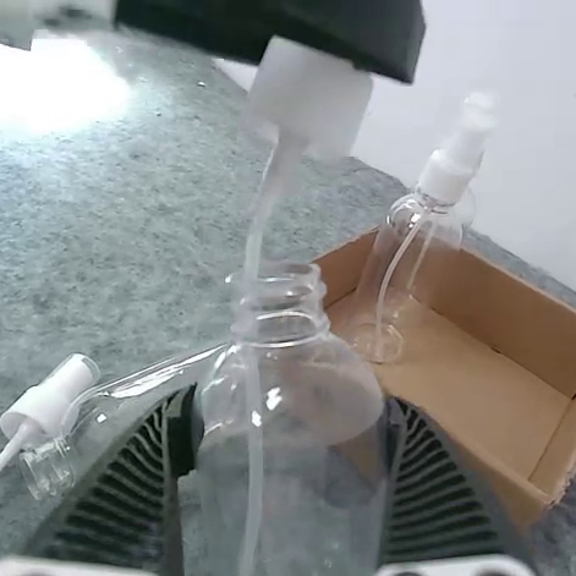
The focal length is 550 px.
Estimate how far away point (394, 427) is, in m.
0.12
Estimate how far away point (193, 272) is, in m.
0.37
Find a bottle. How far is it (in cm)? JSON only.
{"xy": [317, 422], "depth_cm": 12.0}
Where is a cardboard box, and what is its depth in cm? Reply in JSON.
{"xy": [506, 366], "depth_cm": 37.7}
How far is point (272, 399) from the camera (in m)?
0.12
